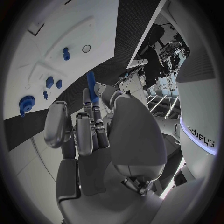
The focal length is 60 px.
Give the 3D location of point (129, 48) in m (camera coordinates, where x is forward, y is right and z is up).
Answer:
(0.202, 0.080, 0.211)

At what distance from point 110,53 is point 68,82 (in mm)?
178

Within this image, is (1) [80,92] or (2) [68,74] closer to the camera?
(2) [68,74]

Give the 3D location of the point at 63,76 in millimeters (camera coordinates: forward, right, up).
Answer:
(150, -143, 87)

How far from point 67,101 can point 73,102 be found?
4.11 inches

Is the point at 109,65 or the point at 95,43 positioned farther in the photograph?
the point at 109,65

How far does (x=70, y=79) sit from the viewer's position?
19.0 cm

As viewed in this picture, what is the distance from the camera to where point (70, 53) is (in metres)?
0.10

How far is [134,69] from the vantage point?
54.2 centimetres

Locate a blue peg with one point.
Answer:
[91,86]

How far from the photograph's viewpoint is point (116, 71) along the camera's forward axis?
39.0cm

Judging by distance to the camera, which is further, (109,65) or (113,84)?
(113,84)

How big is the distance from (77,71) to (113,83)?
0.63 meters

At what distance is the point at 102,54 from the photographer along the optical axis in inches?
6.62

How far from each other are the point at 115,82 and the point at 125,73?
249 millimetres

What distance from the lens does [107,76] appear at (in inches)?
16.04

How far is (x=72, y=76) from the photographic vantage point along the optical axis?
0.18m

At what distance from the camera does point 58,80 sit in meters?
0.15
